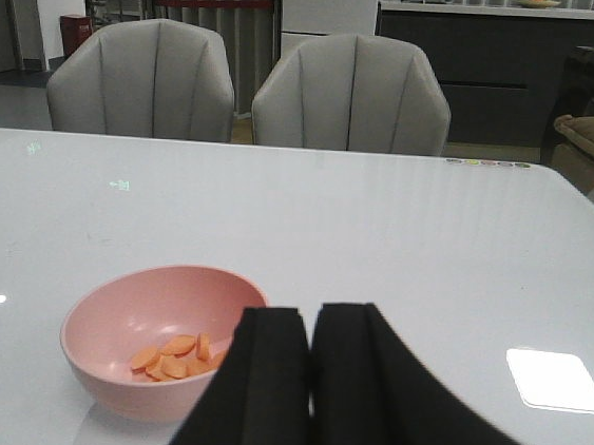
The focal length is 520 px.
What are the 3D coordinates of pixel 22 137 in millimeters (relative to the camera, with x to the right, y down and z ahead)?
(-475, -147, 902)

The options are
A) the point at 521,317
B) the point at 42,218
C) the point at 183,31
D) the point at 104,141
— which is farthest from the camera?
the point at 183,31

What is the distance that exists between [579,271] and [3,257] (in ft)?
1.960

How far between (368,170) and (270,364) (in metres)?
0.749

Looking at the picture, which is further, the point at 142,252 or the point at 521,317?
the point at 142,252

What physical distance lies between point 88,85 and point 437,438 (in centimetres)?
143.5

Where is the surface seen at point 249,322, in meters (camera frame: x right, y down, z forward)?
(-0.010, 0.021, 0.109)

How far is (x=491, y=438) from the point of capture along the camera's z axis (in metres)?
0.072

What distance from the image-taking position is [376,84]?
1.300m

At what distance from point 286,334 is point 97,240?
0.516 meters

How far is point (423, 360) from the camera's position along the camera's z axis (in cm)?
41.4

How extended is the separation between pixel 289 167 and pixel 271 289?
357mm

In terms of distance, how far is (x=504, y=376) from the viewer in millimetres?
402

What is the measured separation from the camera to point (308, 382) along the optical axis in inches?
3.70

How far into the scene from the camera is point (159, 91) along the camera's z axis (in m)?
1.392

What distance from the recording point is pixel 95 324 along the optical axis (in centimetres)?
37.9

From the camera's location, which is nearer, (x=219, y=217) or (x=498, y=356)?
(x=498, y=356)

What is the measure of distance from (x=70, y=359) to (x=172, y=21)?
129.0 cm

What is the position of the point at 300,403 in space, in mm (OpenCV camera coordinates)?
(1, 29, 86)

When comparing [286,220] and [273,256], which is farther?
[286,220]

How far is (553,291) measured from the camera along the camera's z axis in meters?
0.521

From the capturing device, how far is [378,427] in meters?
0.084

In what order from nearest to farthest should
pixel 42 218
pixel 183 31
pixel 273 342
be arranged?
1. pixel 273 342
2. pixel 42 218
3. pixel 183 31
